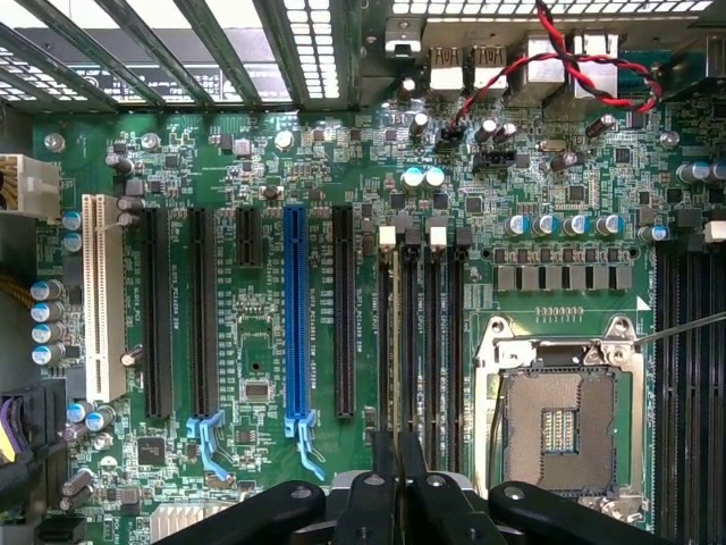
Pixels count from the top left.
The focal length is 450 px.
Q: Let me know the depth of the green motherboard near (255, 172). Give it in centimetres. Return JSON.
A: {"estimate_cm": 19.6}
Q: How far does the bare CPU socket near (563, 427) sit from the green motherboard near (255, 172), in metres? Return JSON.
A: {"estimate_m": 0.178}
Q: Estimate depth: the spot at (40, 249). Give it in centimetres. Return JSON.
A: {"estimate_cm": 19.4}
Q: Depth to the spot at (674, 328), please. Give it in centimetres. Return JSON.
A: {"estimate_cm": 17.4}
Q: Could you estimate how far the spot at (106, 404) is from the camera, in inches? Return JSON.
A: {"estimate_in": 7.7}
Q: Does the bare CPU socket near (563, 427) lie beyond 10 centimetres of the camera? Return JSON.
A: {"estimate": true}
